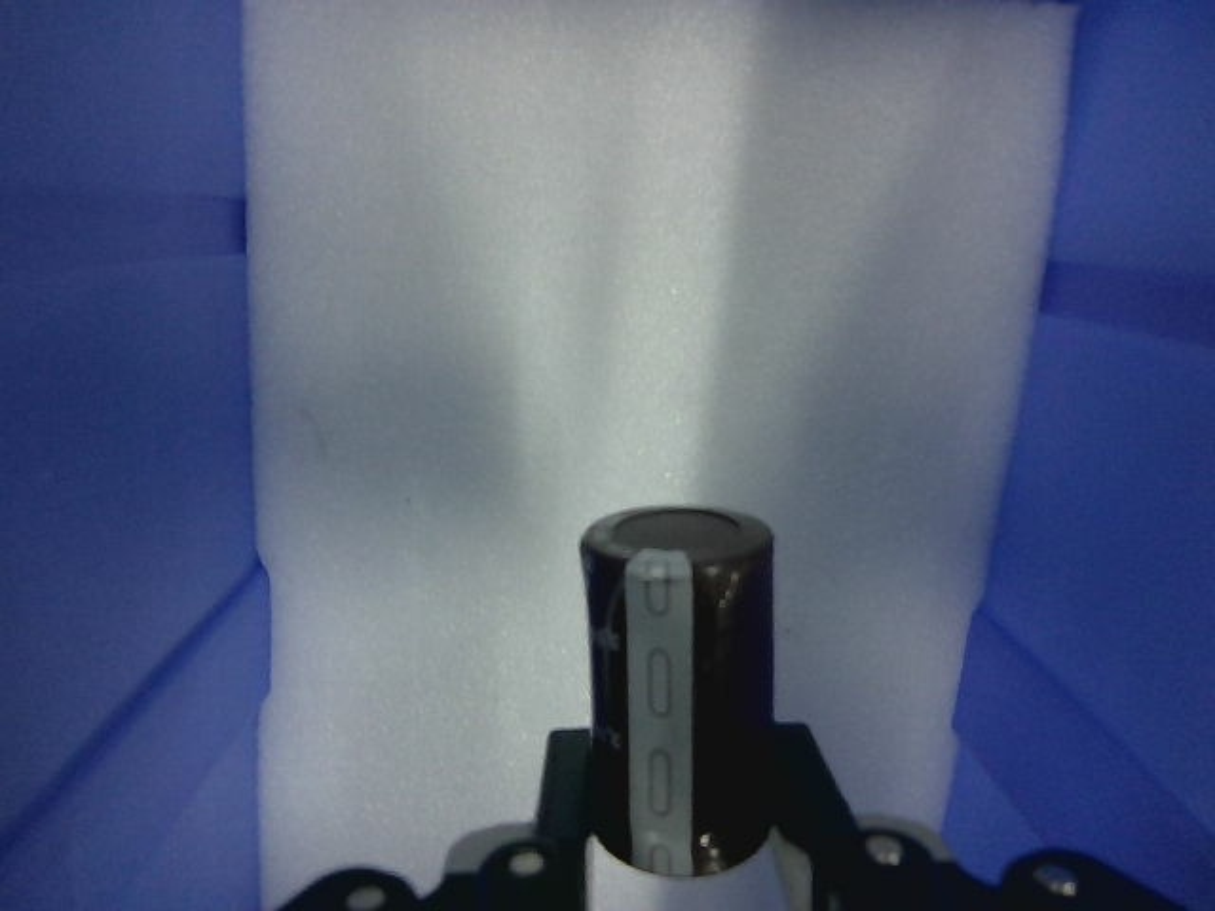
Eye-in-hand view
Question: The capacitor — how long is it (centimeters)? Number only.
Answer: 5.7

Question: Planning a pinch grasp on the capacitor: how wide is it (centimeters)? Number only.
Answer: 2.8

